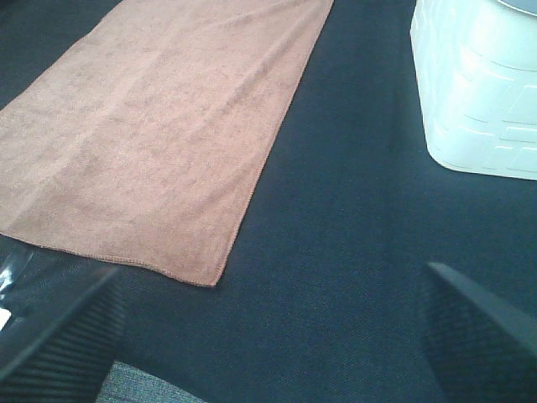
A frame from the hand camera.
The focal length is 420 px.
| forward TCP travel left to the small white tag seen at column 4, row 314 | 18 centimeters |
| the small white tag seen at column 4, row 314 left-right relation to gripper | Left |
